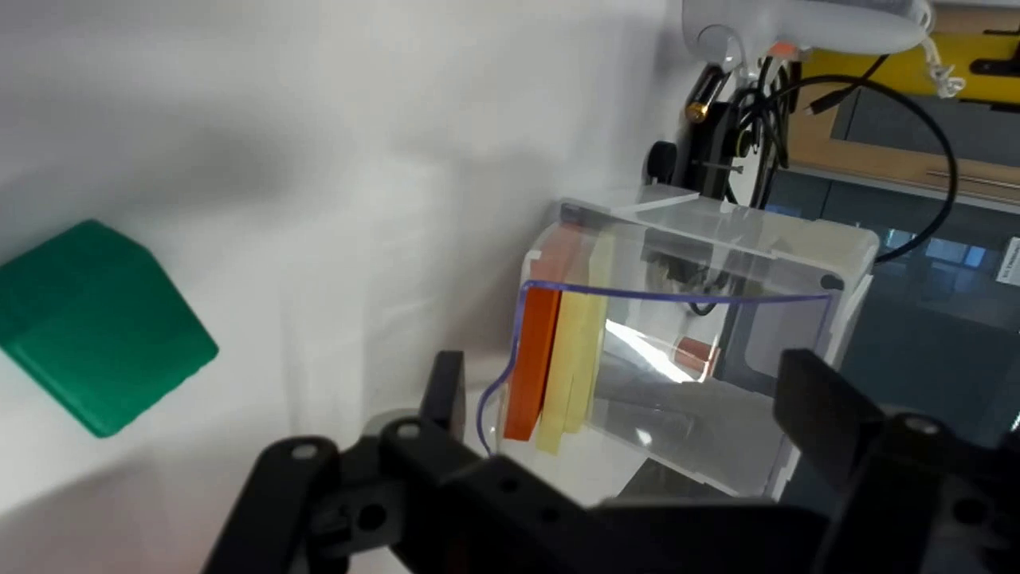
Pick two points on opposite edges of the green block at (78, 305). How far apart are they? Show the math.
True size ≈ 4.2 cm
Edge pixels: (35, 248), (154, 404)
Size in the image = √((154 - 35)² + (404 - 248)²) = 196 px
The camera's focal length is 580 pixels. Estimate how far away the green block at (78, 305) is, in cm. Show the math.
Distance = focal length · true size / size in the image = 580 · 4.2 / 196 = 12.4 cm
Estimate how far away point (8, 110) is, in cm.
11.7
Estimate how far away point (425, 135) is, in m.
0.212
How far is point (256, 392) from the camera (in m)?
0.189
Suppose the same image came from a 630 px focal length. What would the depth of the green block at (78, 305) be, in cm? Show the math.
Distance = focal length · true size / size in the image = 630 · 4.2 / 196 = 13.5 cm
